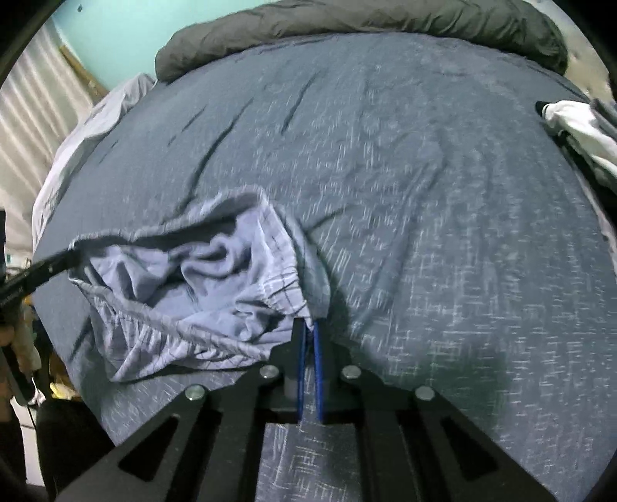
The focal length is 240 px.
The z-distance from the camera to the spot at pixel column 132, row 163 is 16.0 inches.
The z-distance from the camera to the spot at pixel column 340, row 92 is 12.0 inches.
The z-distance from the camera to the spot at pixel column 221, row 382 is 6.6 inches.
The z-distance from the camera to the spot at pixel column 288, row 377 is 3.3 inches.
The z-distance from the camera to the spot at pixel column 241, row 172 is 10.5 inches.
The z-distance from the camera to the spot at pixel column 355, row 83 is 12.3 inches.
